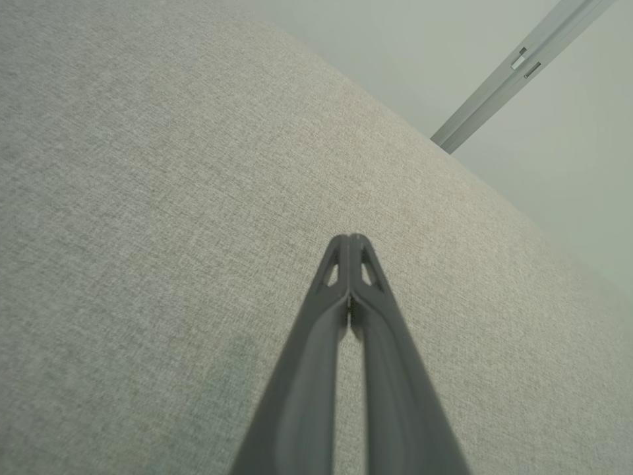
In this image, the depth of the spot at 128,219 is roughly 14.3 centimeters.
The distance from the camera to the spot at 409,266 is 21.2 centimeters.
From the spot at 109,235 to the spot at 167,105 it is 9.0 centimeters.
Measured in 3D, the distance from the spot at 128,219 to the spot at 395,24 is 60.5 centimeters.
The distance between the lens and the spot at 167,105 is 18.6 centimeters.
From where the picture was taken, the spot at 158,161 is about 16.4 centimeters away.
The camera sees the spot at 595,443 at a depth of 21.3 centimeters.
